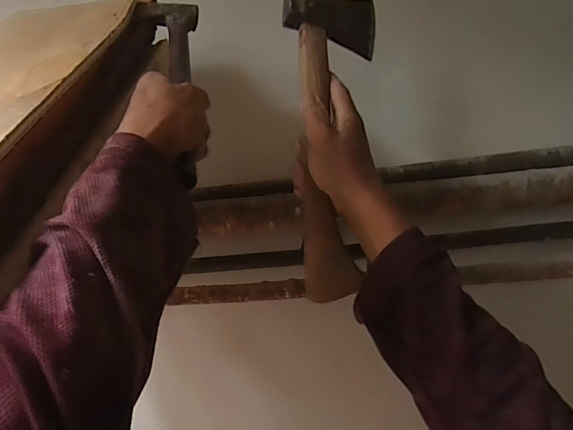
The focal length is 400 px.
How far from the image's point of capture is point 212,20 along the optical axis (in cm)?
75.8

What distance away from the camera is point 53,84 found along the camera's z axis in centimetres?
28.9

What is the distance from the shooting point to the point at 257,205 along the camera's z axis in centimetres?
46.0

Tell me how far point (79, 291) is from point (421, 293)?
259 millimetres

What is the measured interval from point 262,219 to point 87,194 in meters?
0.257

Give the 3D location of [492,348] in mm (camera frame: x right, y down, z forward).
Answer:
(153, 103, 324)

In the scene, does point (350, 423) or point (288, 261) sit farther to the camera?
point (350, 423)

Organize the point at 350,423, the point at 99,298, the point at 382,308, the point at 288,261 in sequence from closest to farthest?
the point at 99,298
the point at 382,308
the point at 288,261
the point at 350,423

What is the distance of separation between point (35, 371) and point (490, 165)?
1.749 ft

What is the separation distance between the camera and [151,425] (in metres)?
0.497

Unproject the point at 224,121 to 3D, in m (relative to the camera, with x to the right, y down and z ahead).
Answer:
(-0.082, -0.117, 0.514)

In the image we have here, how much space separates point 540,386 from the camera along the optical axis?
1.018 ft

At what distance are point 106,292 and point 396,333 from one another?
0.242 meters

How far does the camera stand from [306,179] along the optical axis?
15.81 inches

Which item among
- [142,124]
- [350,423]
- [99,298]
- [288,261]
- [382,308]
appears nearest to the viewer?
[99,298]

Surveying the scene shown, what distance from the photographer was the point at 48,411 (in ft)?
0.474

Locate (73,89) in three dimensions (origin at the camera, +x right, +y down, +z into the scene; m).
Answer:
(-0.171, -0.101, 0.308)

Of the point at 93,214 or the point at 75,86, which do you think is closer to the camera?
the point at 93,214

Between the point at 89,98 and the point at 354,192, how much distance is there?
248 millimetres

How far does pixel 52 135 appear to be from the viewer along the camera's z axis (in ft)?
0.947

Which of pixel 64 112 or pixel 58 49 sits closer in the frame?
pixel 64 112

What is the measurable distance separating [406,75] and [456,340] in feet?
1.271

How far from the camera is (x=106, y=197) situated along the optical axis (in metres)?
0.218
